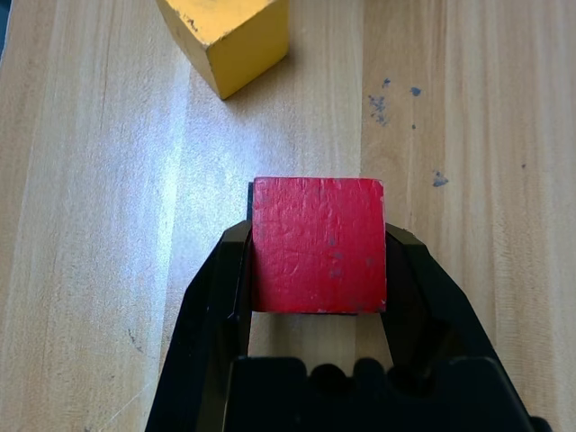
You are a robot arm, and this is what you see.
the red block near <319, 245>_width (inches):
1.6
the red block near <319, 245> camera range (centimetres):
11.0
